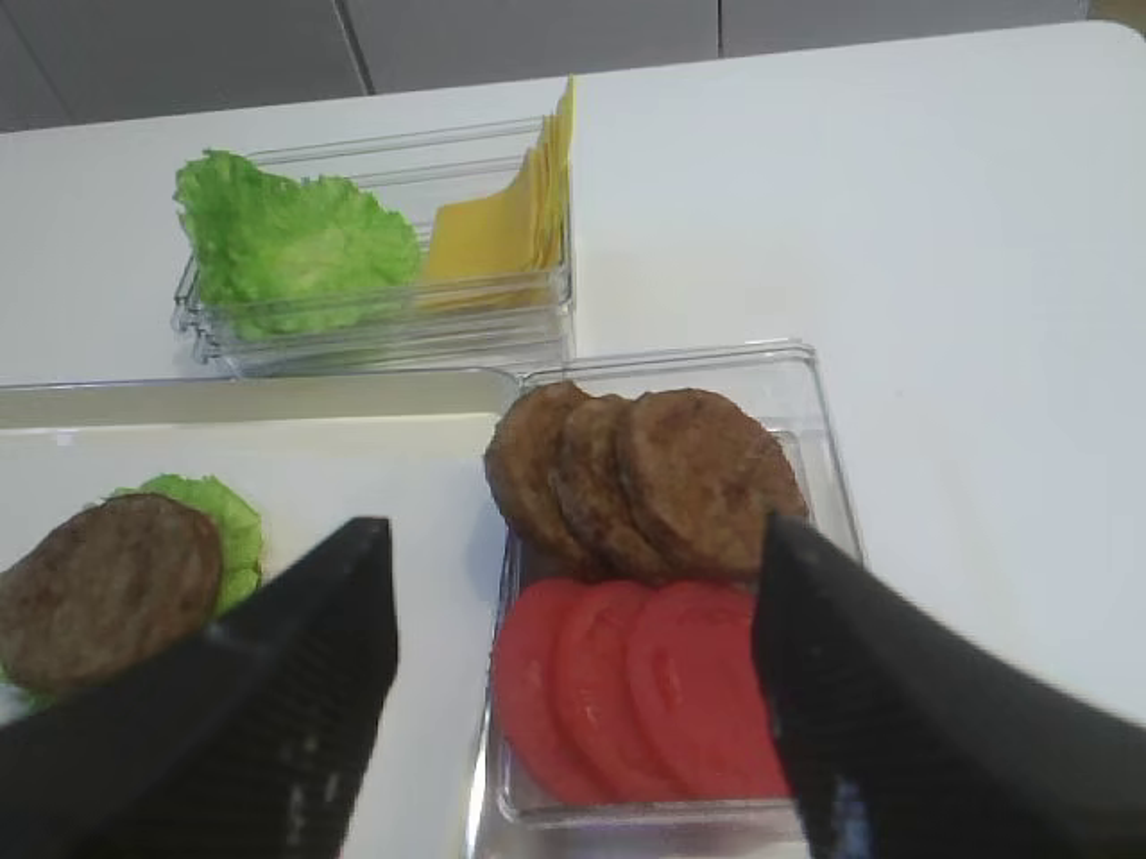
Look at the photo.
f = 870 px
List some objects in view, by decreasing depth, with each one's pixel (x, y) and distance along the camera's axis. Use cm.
- green lettuce leaf: [255, 235]; 47.7 cm
- clear plastic tray: [505, 321]; 45.7 cm
- white cutting board: [308, 476]; 44.0 cm
- clear plastic tray: [779, 385]; 43.7 cm
- green lettuce leaf: [239, 527]; 39.4 cm
- brown burger patty: [113, 586]; 36.2 cm
- brown burger patty: [701, 476]; 35.9 cm
- brown burger patty: [520, 457]; 34.8 cm
- brown burger patty: [588, 487]; 34.2 cm
- red tomato slice: [699, 702]; 30.8 cm
- red tomato slice: [523, 648]; 30.5 cm
- red tomato slice: [591, 698]; 30.0 cm

